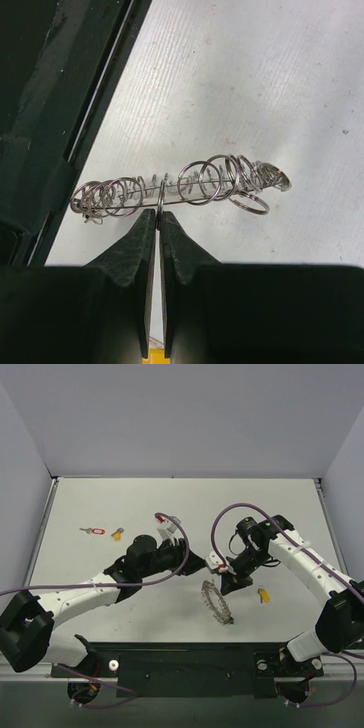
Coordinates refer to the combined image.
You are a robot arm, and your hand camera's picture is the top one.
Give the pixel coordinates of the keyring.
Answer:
(179,185)

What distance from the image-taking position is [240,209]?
0.970ft

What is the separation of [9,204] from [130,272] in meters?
0.29

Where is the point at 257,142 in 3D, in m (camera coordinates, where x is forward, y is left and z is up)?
(0.293, -0.072, 0.038)

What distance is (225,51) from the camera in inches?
11.43

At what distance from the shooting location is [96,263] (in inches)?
3.24

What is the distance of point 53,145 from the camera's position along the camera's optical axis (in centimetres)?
30.2

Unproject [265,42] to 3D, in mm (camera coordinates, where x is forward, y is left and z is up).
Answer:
(288, -80, 134)

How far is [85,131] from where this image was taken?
30.3 cm

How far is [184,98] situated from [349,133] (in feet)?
0.53

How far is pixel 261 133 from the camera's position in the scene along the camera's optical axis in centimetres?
29.2

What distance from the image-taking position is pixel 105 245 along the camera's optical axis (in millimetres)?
304

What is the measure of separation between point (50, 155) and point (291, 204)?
248 mm

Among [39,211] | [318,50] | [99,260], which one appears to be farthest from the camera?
[39,211]

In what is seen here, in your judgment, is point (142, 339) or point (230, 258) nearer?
point (142, 339)

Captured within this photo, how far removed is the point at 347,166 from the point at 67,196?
0.28 metres

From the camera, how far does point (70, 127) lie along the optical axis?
0.30 m

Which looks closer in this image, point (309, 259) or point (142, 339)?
point (142, 339)
